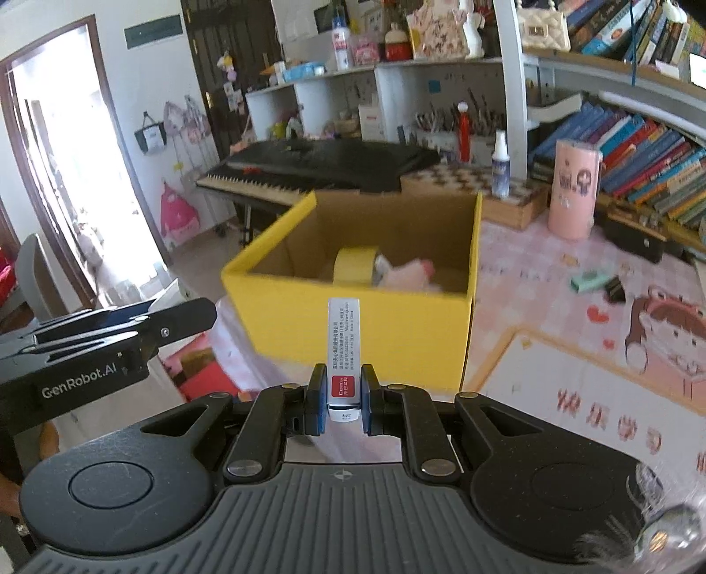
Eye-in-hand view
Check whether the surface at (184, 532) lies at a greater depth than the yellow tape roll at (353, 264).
no
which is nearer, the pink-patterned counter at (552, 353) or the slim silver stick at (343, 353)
the slim silver stick
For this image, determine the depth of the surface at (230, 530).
3.9 centimeters
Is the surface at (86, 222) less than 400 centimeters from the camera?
yes
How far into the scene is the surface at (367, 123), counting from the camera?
93.3 centimeters
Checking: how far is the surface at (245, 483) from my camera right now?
5.2 centimeters
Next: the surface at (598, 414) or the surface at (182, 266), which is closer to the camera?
the surface at (598, 414)
